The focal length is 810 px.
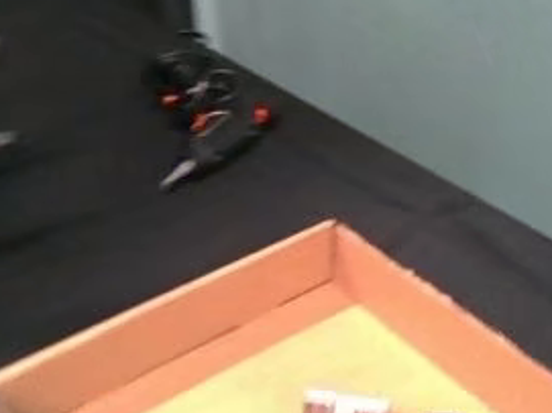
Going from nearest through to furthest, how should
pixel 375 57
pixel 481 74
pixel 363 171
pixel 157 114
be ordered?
pixel 363 171 < pixel 157 114 < pixel 481 74 < pixel 375 57

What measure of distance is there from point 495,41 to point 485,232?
37.0 cm

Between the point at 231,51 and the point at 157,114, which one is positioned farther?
the point at 231,51

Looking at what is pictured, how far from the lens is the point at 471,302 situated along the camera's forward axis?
0.455 m

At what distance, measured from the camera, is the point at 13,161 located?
0.562 m

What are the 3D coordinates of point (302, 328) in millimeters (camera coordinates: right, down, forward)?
(13, 64, 433)

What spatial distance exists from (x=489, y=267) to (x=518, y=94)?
386 millimetres

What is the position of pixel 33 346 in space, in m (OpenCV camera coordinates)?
(-0.127, 0.074, 0.416)

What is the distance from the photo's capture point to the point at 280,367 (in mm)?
411

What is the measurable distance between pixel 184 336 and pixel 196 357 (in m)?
0.013

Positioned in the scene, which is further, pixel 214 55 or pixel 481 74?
pixel 481 74

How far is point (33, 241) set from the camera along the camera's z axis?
0.488m

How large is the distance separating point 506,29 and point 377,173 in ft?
1.059

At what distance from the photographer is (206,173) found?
0.556 m

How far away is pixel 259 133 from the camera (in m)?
0.600

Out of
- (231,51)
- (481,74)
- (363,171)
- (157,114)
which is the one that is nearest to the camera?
(363,171)

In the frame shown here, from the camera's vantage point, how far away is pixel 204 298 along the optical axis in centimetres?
40.7

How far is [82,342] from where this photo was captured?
0.367 m

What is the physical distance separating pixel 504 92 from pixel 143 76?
397 millimetres

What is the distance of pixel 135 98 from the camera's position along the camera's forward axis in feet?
2.112

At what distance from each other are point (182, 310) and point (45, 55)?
39.6cm

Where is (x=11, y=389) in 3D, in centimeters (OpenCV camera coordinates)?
(-11.7, 8.1, 35.0)
